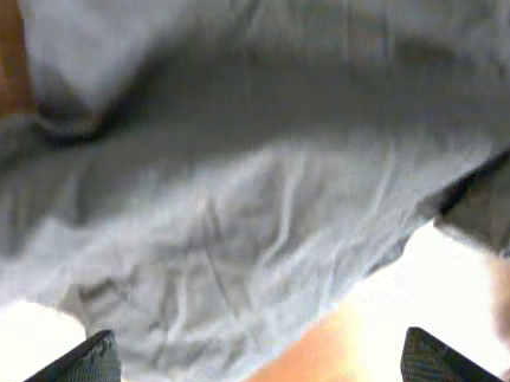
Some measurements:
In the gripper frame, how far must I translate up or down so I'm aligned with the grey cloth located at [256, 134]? 0.026 m up
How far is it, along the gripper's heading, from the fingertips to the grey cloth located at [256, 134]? 0.110 m
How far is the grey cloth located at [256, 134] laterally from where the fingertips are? 0.003 m left
